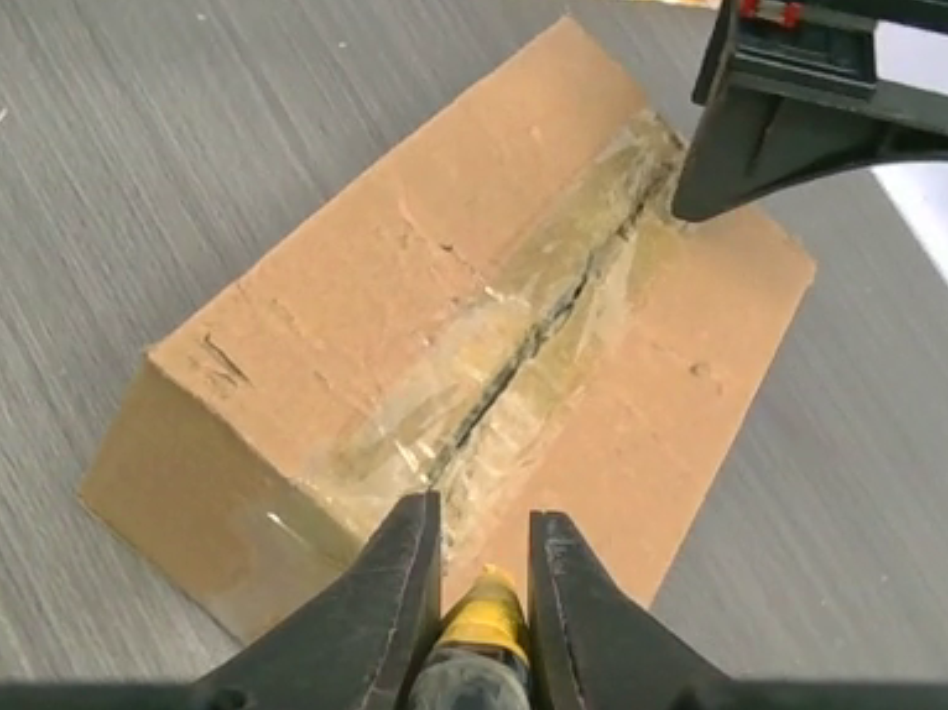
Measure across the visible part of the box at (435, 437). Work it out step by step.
Actual span ≈ 23.7 cm
Opposite edges: (238, 635), (667, 207)
Apparent span = √((667 - 238)² + (635 - 207)²) = 606 px
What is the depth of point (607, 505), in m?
0.317
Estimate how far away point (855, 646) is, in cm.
50.2
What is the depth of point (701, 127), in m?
0.357
